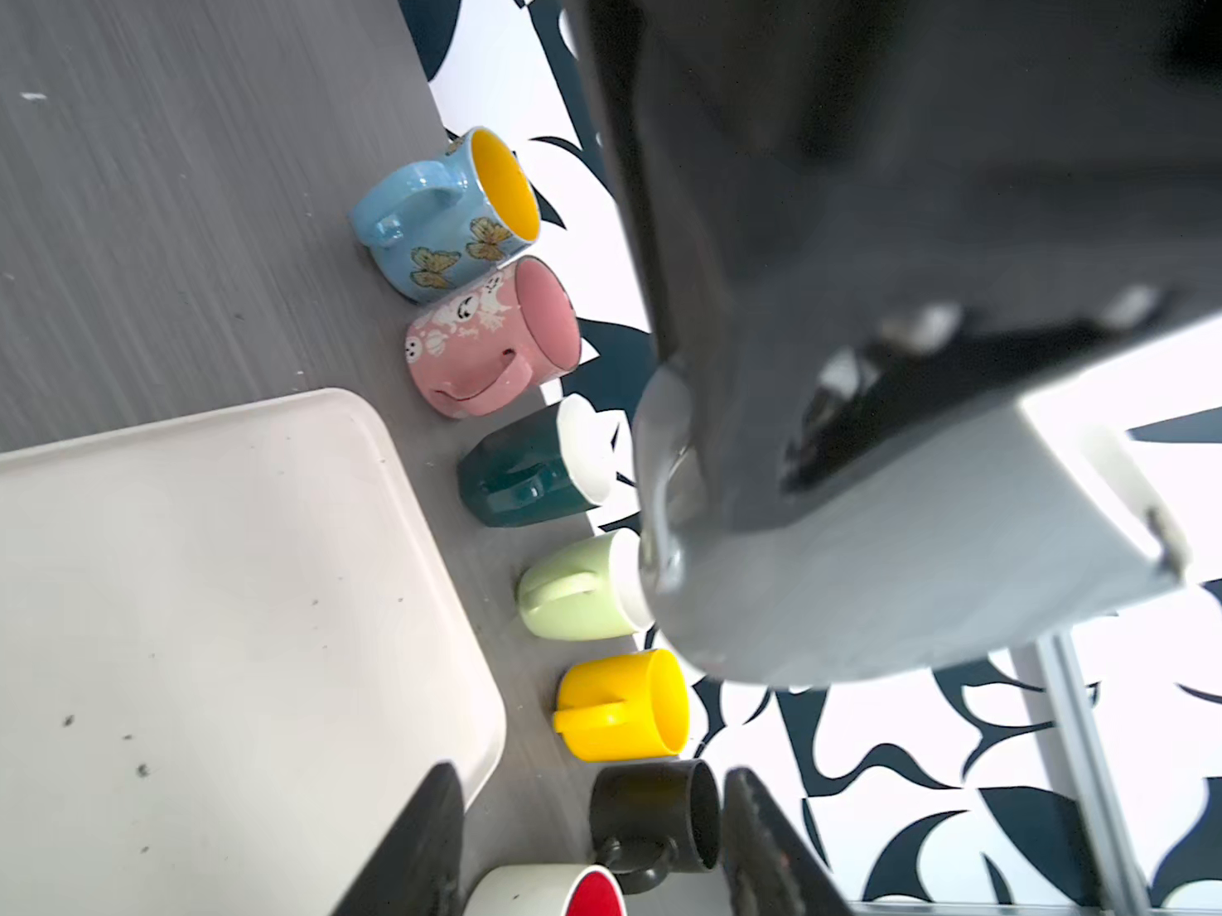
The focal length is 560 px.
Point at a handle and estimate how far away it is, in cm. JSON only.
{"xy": [379, 223], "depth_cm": 40.6}
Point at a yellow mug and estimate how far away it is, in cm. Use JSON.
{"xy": [622, 715], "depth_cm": 44.5}
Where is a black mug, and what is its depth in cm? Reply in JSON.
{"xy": [655, 802], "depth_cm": 47.4}
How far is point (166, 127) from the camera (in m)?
0.323
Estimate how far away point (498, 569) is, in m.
0.478
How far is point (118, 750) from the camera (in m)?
0.232
